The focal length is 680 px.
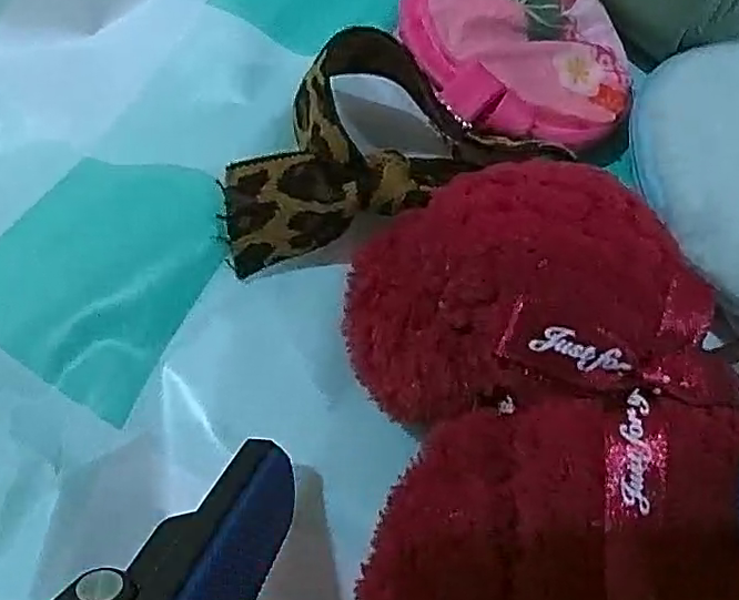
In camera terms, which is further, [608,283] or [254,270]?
[254,270]

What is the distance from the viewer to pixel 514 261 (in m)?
0.110

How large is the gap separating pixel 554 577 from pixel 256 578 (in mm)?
46

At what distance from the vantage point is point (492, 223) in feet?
0.375

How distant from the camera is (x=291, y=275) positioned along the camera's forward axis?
15.0 cm

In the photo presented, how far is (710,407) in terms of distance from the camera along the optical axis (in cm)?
10.0

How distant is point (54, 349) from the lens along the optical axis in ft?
0.423

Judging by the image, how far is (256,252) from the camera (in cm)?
14.4

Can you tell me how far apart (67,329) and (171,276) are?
26 millimetres

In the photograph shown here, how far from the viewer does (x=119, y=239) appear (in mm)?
144

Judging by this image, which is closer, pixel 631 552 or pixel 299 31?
pixel 631 552

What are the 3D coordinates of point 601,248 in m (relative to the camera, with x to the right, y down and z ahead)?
(0.039, -0.008, 0.109)

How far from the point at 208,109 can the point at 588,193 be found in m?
0.100

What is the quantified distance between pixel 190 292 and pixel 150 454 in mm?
35

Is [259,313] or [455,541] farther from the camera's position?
[259,313]

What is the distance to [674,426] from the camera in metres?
0.099

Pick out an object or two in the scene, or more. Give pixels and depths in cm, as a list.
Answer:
- fluffy dark red toy (557, 474): 10.2 cm
- leopard ribbon (313, 185): 13.8 cm
- pink flowered pouch (524, 52): 17.5 cm
- checked tablecloth (2, 74): 16.5 cm

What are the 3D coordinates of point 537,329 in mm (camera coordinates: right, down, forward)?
(26, 5, 106)
